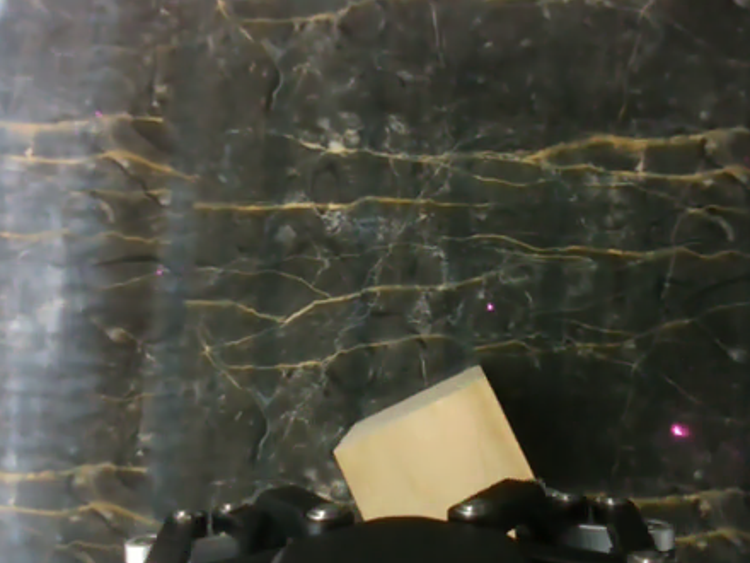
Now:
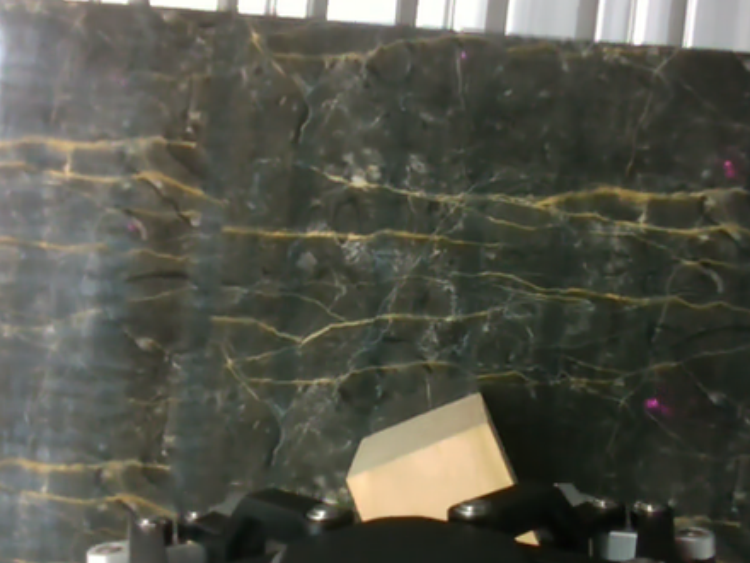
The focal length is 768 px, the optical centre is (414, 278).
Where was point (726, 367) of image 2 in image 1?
[745, 321]
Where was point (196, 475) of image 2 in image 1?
[176, 476]
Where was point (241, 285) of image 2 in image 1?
[216, 265]
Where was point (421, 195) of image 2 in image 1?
[404, 157]
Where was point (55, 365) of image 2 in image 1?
[20, 364]
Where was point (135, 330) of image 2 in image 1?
[105, 320]
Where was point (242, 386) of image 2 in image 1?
[222, 374]
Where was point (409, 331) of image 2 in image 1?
[399, 304]
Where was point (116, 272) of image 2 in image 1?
[84, 258]
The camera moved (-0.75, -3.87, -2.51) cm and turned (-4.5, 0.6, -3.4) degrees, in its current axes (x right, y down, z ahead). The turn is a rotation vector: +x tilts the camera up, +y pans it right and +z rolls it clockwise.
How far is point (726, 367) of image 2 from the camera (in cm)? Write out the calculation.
In image 1: (745, 321)
Lens distortion: small
Corrected for the turn = (745, 321) rotated by (4.5, -0.6, 3.4) degrees = (733, 280)
Disparity in y = 280 - 367 = -87 px
Pixels from centre = 280 - 278 = 2 px
Depth = (focal length * move down - pixels from centre * move ahead) / disparity = (768 * (-3.87) - 2 * (-2.51)) / (-87) = (-2972.16 - (-5.02)) / (-87) = -2967.14 / (-87) = 34.1 cm
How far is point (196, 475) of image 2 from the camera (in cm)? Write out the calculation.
In image 1: (176, 476)
Lens distortion: small
Corrected for the turn = (176, 476) rotated by (4.5, -0.6, 3.4) degrees = (162, 399)
Disparity in y = 399 - 475 = -76 px
Pixels from centre = 399 - 278 = 121 px
Depth = (focal length * move down - pixels from centre * move ahead) / disparity = (768 * (-3.87) - 121 * (-2.51)) / (-76) = (-2972.16 - (-303.71)) / (-76) = -2668.45 / (-76) = 35.1 cm
